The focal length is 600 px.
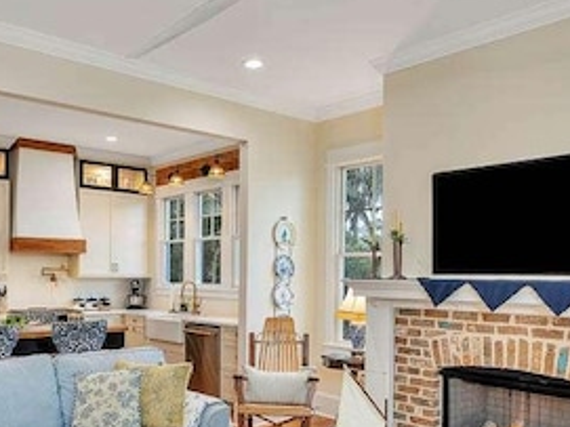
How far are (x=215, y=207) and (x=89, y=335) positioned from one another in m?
2.80

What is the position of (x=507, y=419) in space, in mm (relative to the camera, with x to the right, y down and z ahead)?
(1436, 1357, 3922)

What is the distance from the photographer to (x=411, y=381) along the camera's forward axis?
4.08 meters

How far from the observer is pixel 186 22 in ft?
8.46

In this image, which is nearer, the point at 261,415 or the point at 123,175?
the point at 261,415

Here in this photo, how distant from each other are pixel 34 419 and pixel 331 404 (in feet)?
10.2

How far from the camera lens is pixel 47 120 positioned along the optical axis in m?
5.79

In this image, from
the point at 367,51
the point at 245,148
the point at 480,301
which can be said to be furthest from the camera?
the point at 245,148

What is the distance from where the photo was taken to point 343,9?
12.0ft

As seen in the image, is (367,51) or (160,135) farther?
(160,135)

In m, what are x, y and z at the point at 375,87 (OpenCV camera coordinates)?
(0.70, -0.98, 5.15)

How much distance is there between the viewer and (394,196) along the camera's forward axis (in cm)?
439

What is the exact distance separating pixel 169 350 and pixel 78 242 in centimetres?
158

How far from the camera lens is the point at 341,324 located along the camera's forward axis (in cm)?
555

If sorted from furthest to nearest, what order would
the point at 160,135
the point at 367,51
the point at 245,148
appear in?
the point at 160,135
the point at 245,148
the point at 367,51

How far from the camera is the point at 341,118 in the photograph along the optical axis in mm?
5702

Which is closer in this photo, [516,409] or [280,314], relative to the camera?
[516,409]

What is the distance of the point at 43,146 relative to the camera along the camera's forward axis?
6.55 m

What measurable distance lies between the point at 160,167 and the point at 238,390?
4026 millimetres

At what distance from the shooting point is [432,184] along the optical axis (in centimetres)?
419

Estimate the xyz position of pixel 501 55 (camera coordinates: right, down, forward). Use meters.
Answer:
(1.28, -0.92, 3.97)

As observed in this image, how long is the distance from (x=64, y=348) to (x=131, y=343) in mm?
2928

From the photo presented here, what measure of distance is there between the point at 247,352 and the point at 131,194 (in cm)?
326
